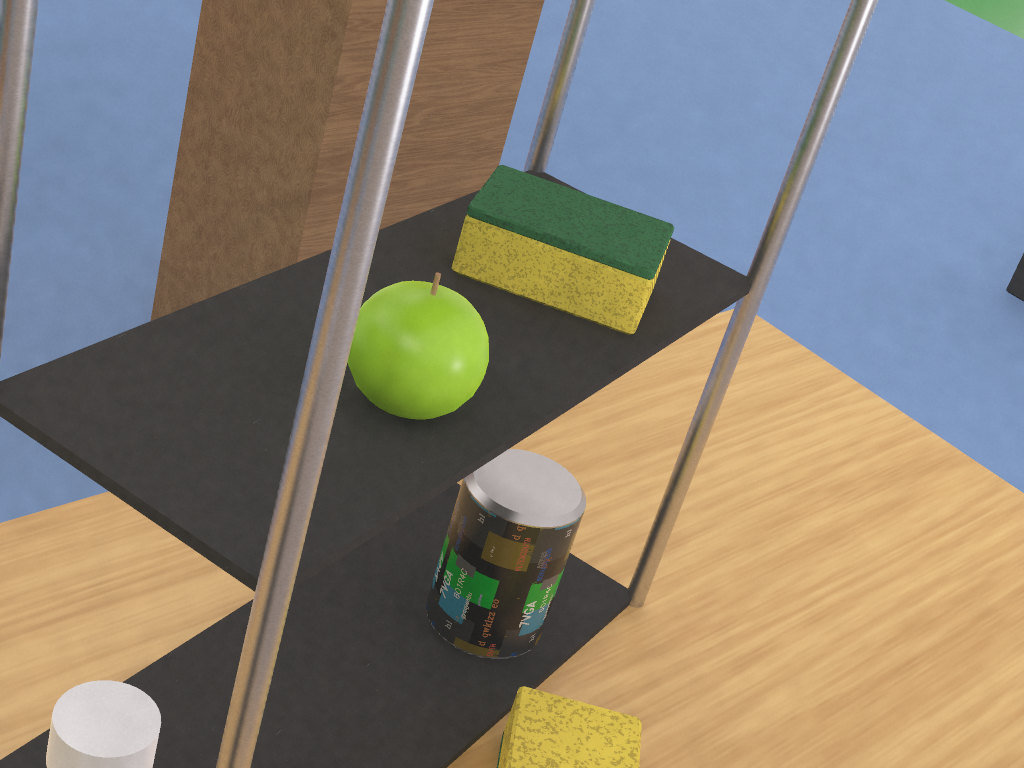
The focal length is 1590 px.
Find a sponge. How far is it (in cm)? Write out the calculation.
Position in the image: (562, 248)
Edge pixels: (467, 215), (655, 281)
Size in the image = √((655 - 467)² + (281 - 215)²) = 199 px
Physical size ≈ 10.4 cm
Depth = focal length · physical size / size in the image = 1590 · 10.4 / 199 = 83.1 cm
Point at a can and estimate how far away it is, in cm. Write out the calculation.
Position in the image: (505, 554)
Edge pixels: (470, 653), (537, 454)
Size in the image = √((537 - 470)² + (653 - 454)²) = 210 px
Physical size ≈ 12.6 cm
Depth = focal length · physical size / size in the image = 1590 · 12.6 / 210 = 95.4 cm
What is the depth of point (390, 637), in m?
0.95
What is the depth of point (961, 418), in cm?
273.7
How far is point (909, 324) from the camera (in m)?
3.01
